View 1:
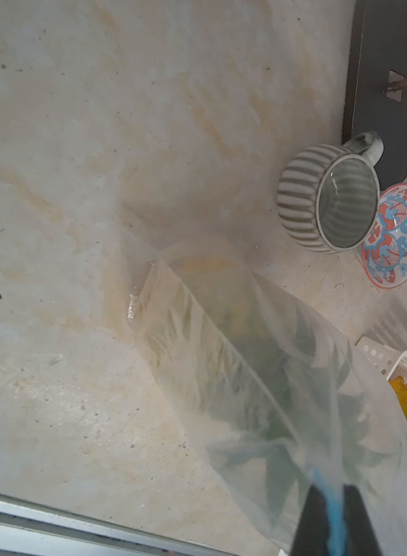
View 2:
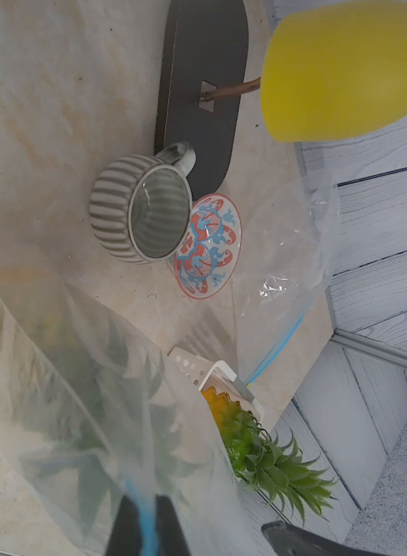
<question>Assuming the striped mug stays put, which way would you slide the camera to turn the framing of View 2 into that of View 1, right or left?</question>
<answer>Left.</answer>
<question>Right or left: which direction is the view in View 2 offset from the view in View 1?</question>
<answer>Right.</answer>
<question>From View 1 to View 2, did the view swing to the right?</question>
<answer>Yes.</answer>
